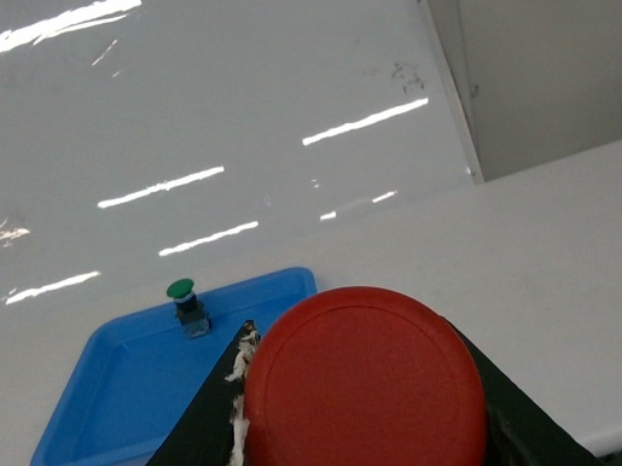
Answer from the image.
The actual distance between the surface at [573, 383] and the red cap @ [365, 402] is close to 18.1 in.
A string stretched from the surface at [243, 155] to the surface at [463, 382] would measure 31.2 in.
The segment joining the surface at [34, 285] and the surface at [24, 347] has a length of 4.8 in.
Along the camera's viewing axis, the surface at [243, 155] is 32.9 in out.
